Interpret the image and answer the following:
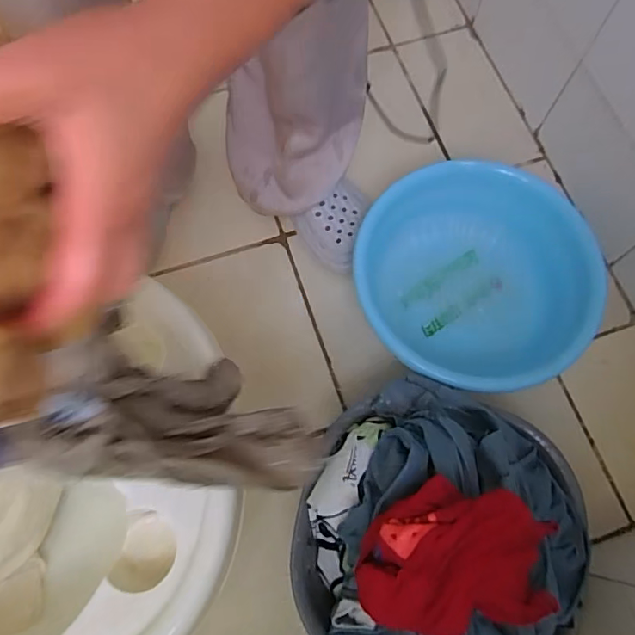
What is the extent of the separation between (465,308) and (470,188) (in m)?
0.172

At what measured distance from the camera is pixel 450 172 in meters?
0.747

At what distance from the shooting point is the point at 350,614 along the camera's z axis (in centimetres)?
51.5

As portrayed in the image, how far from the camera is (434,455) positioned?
0.488 m

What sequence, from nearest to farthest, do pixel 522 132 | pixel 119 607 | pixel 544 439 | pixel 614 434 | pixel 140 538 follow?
pixel 119 607, pixel 140 538, pixel 544 439, pixel 614 434, pixel 522 132

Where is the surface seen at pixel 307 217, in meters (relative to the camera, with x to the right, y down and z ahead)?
(-0.014, -0.146, 0.754)

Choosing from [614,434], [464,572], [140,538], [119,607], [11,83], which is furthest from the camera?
[614,434]

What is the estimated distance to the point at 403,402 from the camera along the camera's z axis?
0.583 metres

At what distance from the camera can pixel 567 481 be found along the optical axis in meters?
0.582

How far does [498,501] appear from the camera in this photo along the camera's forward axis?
410mm

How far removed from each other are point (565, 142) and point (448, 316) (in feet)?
1.049

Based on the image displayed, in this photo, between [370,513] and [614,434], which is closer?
[370,513]

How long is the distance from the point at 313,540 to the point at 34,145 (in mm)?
513

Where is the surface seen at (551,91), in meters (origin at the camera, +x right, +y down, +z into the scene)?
(0.350, -0.339, 0.778)

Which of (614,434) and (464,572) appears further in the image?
(614,434)

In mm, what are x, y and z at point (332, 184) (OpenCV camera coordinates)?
(21, -189, 739)

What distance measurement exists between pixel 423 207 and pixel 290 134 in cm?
22.3

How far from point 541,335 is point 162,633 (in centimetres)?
54.1

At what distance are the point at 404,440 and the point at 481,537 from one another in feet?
0.416

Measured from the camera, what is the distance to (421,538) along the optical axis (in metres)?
0.410

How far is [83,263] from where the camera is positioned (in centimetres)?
21.4

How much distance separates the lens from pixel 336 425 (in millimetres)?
602

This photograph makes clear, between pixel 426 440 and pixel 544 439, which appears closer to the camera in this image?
pixel 426 440
